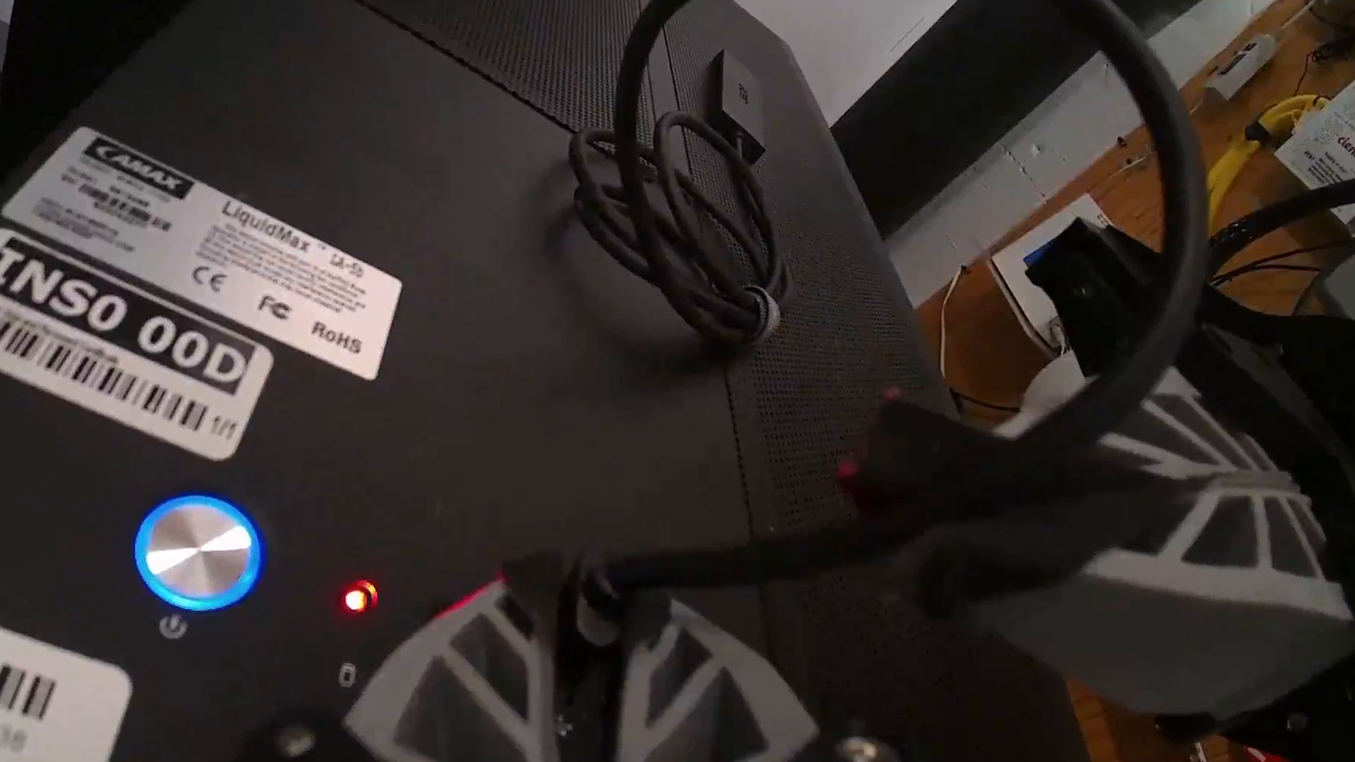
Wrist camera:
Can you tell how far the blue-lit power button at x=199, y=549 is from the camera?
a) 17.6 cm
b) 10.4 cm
b) 10.4 cm
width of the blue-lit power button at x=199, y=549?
1.8 cm
